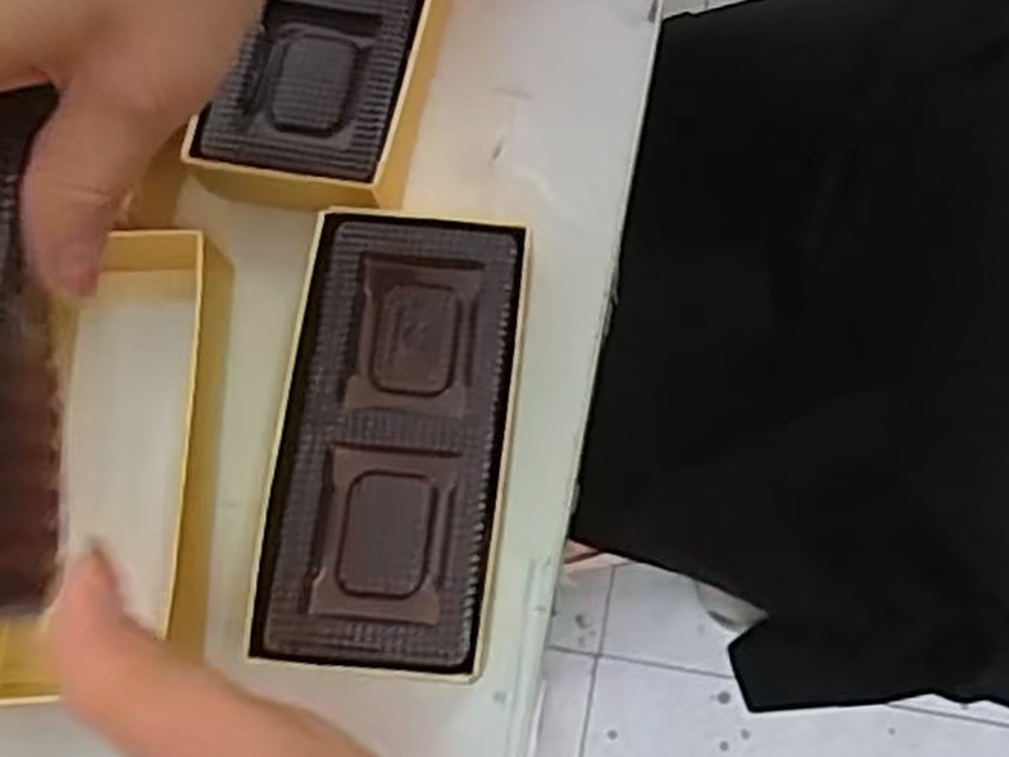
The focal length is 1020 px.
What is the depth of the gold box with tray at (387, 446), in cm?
27.2
